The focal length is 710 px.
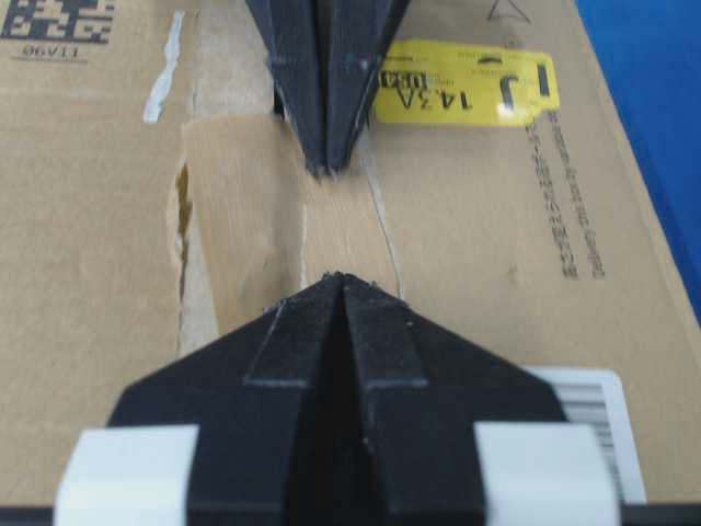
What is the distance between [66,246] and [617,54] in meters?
0.327

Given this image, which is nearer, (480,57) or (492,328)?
(492,328)

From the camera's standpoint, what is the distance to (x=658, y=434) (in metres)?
0.165

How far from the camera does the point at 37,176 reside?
0.588 ft

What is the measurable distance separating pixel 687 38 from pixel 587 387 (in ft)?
1.030

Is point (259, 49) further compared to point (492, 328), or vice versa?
point (259, 49)

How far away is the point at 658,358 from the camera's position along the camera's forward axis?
0.576 feet

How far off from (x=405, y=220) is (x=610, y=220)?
5.8cm

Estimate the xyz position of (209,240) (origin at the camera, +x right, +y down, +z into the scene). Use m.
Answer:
(-0.033, -0.008, 0.172)

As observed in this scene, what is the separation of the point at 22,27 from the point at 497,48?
0.463 feet

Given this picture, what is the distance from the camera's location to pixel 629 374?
172 millimetres

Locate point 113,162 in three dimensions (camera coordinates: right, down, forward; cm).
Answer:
(-6.0, -2.8, 18.3)

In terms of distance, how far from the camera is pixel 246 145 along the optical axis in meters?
0.186

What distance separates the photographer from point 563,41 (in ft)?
0.755

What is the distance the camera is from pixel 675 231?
33.3 cm

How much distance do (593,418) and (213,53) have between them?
0.140m

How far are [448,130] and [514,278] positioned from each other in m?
0.049

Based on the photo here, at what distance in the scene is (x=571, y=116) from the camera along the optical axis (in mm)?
214

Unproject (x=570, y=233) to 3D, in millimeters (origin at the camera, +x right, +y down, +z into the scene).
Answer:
(60, -10, 192)

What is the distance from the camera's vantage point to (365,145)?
0.195 metres

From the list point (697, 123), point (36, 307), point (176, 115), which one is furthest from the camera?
point (697, 123)

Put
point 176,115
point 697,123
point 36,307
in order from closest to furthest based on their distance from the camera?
point 36,307 < point 176,115 < point 697,123
